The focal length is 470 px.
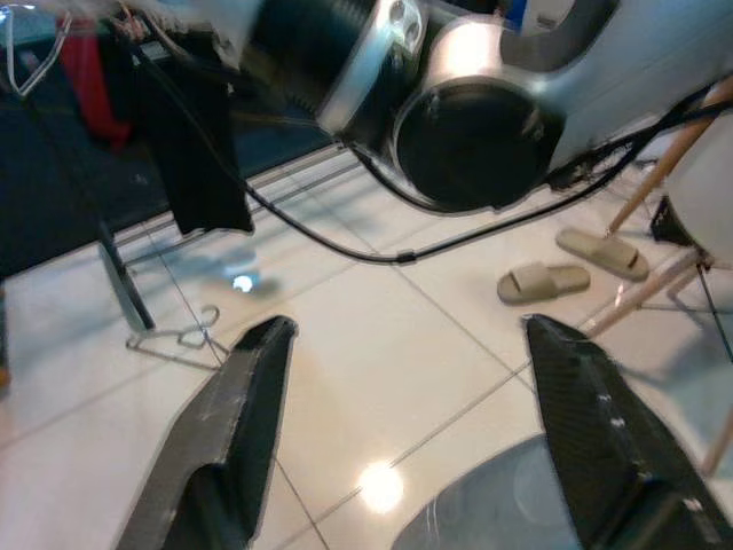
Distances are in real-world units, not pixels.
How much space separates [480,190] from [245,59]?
12.7 cm

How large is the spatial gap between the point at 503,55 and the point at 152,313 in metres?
1.138

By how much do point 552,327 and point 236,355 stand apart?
6.7 cm

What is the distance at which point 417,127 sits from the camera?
0.215 meters

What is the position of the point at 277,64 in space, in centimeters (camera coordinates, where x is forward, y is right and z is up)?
(20.8, -4.1, 9.3)

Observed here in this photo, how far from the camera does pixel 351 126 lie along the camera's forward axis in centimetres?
22.2

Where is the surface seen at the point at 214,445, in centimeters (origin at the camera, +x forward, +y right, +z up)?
(6.8, -2.3, -2.6)

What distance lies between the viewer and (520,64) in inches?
8.14

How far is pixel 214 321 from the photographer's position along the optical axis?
1.149 meters

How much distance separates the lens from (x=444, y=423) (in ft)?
3.138

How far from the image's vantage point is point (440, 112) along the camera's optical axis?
209mm

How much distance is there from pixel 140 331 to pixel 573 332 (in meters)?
1.158

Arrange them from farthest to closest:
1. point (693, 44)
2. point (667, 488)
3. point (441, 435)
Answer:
point (441, 435), point (693, 44), point (667, 488)

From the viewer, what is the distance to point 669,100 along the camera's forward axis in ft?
0.716

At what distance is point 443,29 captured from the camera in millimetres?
210

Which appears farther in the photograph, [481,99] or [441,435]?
[441,435]

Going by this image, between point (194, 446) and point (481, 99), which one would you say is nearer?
point (194, 446)
